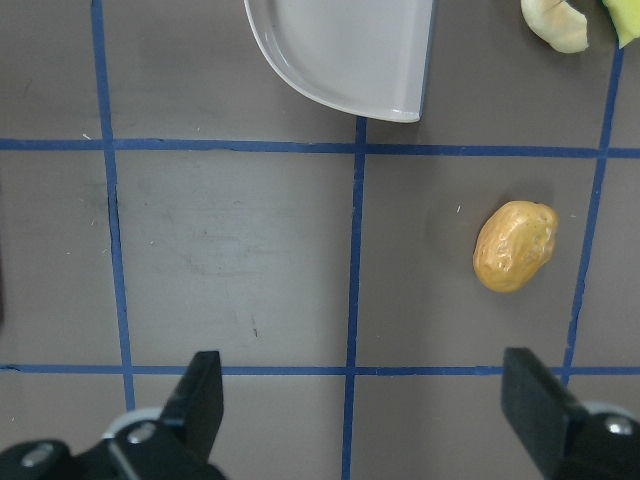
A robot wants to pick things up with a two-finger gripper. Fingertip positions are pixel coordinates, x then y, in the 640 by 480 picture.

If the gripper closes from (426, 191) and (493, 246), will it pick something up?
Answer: No

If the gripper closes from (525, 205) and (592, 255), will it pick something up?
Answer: No

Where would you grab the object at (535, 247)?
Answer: [[473, 221], [547, 265]]

